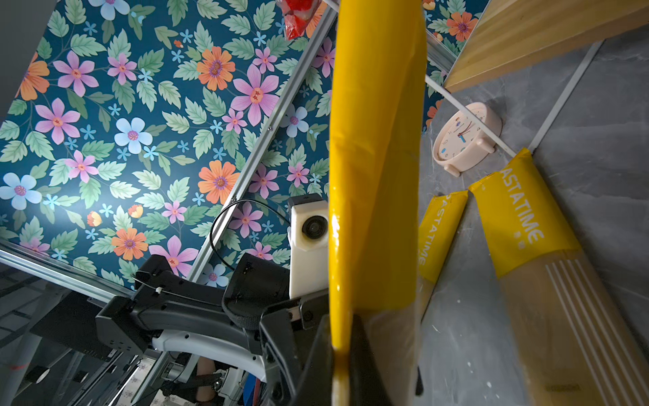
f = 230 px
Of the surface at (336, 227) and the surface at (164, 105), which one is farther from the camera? surface at (164, 105)
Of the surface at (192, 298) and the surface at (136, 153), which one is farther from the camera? surface at (136, 153)
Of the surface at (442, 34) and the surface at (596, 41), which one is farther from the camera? surface at (442, 34)
